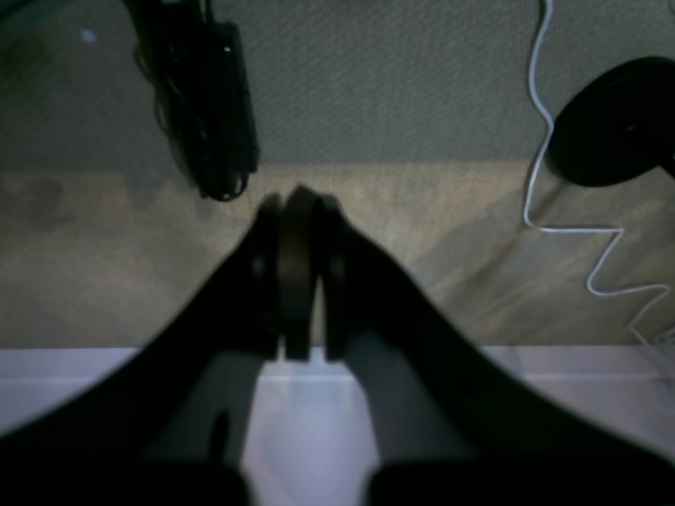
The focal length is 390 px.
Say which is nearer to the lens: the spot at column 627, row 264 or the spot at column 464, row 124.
spot at column 464, row 124
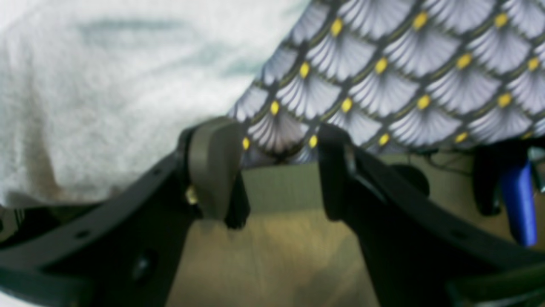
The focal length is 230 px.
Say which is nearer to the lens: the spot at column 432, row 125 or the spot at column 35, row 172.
spot at column 432, row 125
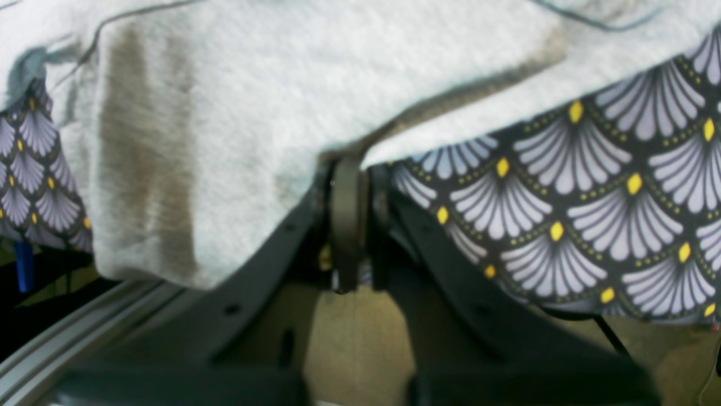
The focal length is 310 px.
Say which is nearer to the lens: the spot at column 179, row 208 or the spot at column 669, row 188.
spot at column 669, row 188
